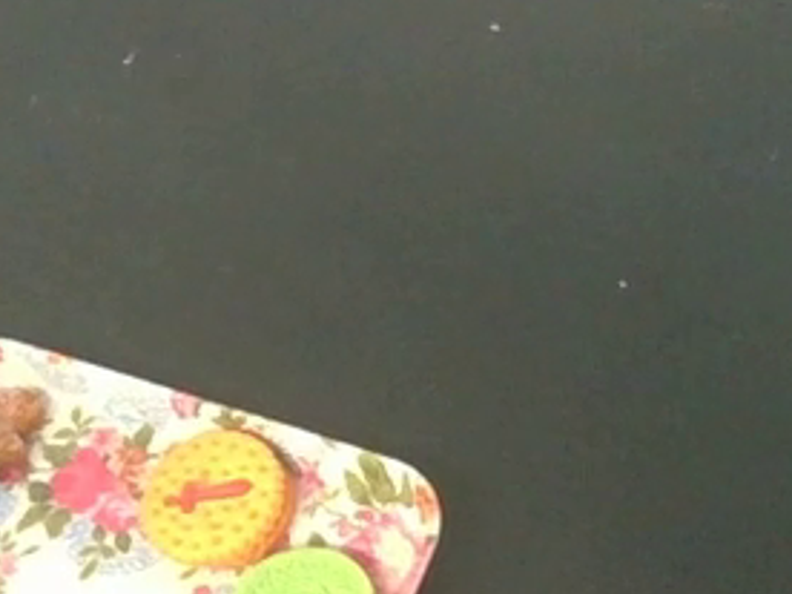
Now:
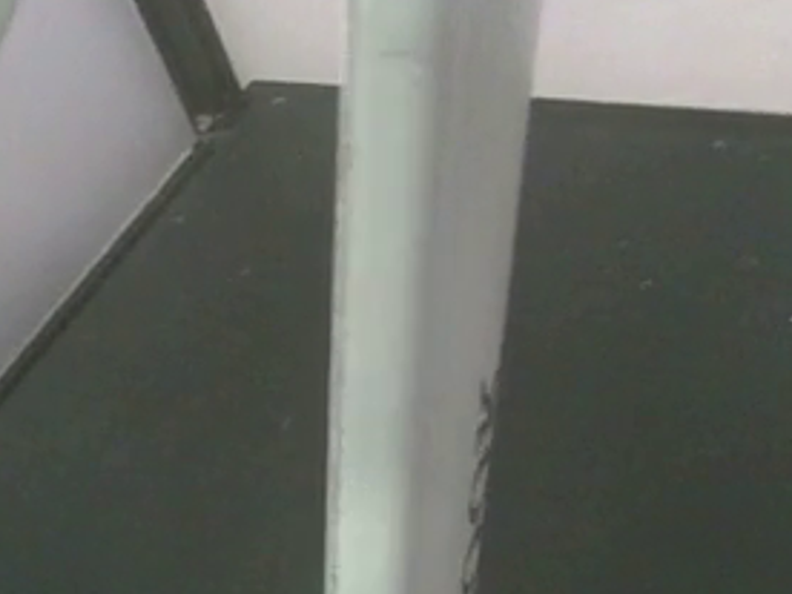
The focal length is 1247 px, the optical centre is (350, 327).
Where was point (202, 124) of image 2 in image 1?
out of view
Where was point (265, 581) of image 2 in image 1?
out of view
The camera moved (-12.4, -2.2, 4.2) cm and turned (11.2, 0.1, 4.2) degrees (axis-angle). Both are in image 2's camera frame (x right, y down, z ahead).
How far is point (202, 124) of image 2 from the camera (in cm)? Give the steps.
In image 1: out of view, so can't triangulate
Estimated depth ≈ 80.4 cm
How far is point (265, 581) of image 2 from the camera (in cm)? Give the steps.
In image 1: out of view, so can't triangulate
Estimated depth ≈ 48.7 cm
